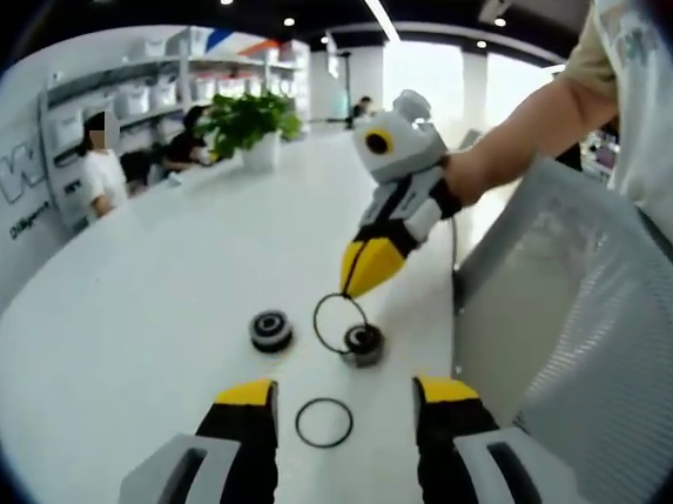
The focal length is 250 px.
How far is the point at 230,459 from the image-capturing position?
0.151ft

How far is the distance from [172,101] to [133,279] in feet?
7.486

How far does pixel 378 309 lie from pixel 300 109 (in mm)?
4544

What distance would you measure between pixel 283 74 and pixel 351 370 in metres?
4.423

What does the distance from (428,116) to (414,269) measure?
19.2 centimetres

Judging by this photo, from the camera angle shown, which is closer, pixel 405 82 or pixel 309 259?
pixel 309 259

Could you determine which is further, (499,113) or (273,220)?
(499,113)

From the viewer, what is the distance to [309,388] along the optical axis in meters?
0.186

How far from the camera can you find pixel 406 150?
0.198 metres

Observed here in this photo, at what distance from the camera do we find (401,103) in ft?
0.629

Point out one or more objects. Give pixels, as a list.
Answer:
- black rubber ring (321, 322)

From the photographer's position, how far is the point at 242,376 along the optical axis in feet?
0.637

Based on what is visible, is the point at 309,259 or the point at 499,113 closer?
the point at 309,259

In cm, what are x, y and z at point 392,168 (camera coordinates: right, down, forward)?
(5.2, -7.9, 22.2)

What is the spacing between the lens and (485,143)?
0.226 metres

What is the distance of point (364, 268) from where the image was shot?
17.6 cm

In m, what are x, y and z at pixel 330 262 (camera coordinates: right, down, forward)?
(-0.008, 0.014, 0.335)

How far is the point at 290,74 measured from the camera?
3452mm
